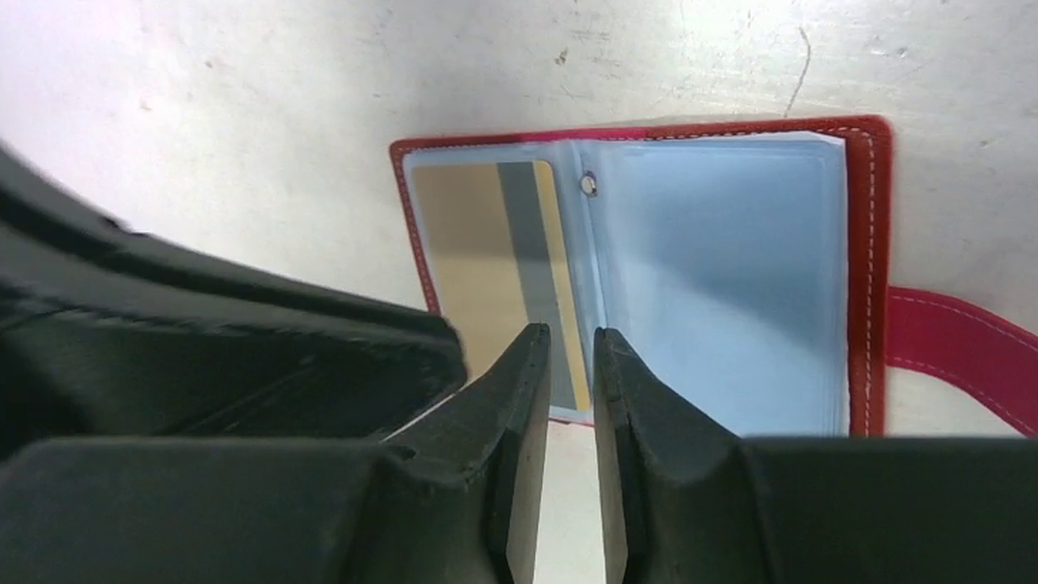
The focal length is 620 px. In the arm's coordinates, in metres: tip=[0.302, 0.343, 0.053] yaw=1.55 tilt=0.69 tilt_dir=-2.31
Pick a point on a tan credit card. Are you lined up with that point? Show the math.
Tan credit card: at (483, 204)
Where the gripper would land if it went straight down: (639, 276)
Gap right in the picture ~ -0.054 m
Gap up in the picture ~ 0.013 m
Picture right, in the arm's axes = (cos(yaw), sin(yaw)) = (cos(1.55), sin(1.55)) = (0.021, 1.000)
Picture up, in the arm's axes = (-sin(yaw), cos(yaw)) = (-1.000, 0.021)
Move = gap right * picture right + gap up * picture up = -0.054 * (0.021, 1.000) + 0.013 * (-1.000, 0.021) = (-0.014, -0.054) m
Goal = tip + move = (0.302, 0.343) + (-0.014, -0.054) = (0.288, 0.289) m
Distance to move = sqrt((-0.014)**2 + (-0.054)**2) = 0.056 m
Lined up (within 0.02 m)? 0.056 >= 0.02, so no
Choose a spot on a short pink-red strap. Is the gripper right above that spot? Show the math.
Short pink-red strap: at (953, 341)
Where the gripper would land if it went straight down: (639, 276)
Gap right in the picture ~ 0.080 m
Gap up in the picture ~ 0.005 m (measured in the arm's xy plane; from this camera angle, the point appears below the landing spot)
Picture right, in the arm's axes = (cos(yaw), sin(yaw)) = (cos(1.55), sin(1.55)) = (0.021, 1.000)
Picture up, in the arm's axes = (-sin(yaw), cos(yaw)) = (-1.000, 0.021)
Move = gap right * picture right + gap up * picture up = 0.080 * (0.021, 1.000) + 0.005 * (-1.000, 0.021) = (-0.003, 0.080) m
Goal = tip + move = (0.302, 0.343) + (-0.003, 0.080) = (0.299, 0.423) m
Distance to move = sqrt((-0.003)**2 + 0.080**2) = 0.080 m
Lined up (within 0.02 m)? 0.080 >= 0.02, so no
